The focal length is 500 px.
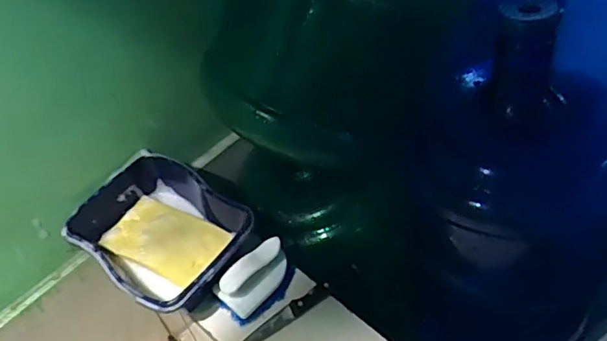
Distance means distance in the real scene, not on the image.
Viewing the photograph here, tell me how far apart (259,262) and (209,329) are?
0.10 metres

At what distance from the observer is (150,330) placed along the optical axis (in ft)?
3.09

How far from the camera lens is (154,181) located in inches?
27.93

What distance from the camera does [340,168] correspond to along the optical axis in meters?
0.73

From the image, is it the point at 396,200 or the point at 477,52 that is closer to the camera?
the point at 477,52

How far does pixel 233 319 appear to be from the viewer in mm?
613

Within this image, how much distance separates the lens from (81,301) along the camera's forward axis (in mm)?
821

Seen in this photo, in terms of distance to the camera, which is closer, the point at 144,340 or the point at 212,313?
the point at 212,313

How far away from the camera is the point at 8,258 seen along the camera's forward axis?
0.61 metres

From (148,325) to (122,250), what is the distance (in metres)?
0.35

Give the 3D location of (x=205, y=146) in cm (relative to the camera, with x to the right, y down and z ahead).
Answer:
(-15.6, -3.8, 80.4)

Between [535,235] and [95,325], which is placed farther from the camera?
[95,325]

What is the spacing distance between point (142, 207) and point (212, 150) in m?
0.16

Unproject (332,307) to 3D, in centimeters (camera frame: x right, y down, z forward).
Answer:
(3.6, 17.0, 62.4)

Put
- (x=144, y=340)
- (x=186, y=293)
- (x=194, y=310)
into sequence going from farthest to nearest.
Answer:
(x=144, y=340)
(x=194, y=310)
(x=186, y=293)

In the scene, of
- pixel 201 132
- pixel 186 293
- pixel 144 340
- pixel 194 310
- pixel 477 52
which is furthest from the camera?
pixel 144 340

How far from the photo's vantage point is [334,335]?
1.990 feet

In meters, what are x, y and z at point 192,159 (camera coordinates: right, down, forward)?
(-0.174, -0.017, 0.792)

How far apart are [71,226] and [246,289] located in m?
0.24

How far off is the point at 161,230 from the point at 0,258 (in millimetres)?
186

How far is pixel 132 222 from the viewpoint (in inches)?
26.67

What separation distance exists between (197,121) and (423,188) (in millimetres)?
370

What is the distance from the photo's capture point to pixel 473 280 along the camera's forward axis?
63.4 centimetres
